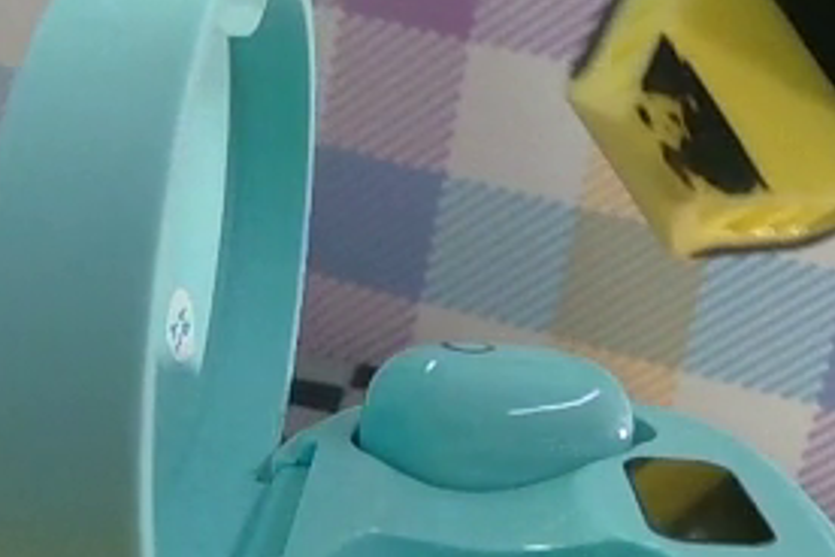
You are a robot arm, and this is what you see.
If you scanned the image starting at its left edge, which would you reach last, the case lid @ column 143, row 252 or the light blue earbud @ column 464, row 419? the light blue earbud
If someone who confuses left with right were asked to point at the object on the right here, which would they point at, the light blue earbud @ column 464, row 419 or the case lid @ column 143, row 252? the case lid
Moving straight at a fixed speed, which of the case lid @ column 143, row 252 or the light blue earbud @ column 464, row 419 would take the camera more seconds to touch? the light blue earbud
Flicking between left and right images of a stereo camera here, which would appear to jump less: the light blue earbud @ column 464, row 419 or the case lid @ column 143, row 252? the light blue earbud
